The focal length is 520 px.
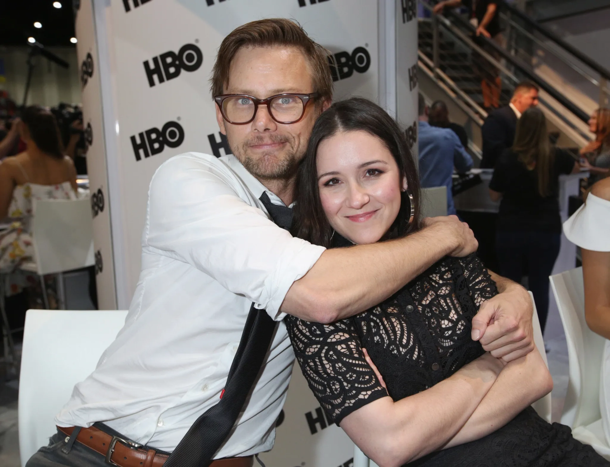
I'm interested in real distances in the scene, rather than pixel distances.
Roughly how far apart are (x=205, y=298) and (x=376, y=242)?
460mm

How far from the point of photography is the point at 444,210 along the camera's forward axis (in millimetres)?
3016

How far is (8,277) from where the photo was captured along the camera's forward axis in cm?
438

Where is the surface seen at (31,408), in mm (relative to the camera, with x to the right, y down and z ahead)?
(-798, 510, 1523)

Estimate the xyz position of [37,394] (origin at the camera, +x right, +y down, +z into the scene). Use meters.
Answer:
(-0.79, 0.47, 1.53)

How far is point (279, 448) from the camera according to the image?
2.23m

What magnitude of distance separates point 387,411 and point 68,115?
401 inches

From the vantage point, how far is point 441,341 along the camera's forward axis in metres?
1.35

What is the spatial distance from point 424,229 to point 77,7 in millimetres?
2241

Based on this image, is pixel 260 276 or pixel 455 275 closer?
pixel 260 276

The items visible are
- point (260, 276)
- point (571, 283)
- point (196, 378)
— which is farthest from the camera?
point (571, 283)

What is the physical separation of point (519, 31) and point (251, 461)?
24.9ft

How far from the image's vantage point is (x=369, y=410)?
111 cm

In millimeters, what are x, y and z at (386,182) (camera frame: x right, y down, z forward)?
(218, -135, 1391)

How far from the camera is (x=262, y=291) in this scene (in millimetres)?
1055

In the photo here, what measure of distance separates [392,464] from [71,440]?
0.81 meters

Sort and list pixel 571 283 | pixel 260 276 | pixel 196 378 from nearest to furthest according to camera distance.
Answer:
pixel 260 276
pixel 196 378
pixel 571 283

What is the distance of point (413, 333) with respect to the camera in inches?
52.4

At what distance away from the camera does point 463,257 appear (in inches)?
58.7

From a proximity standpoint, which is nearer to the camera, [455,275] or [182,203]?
[182,203]

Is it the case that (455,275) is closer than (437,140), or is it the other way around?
(455,275)

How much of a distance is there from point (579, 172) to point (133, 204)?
3901 millimetres

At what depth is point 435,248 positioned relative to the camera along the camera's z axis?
49.4 inches
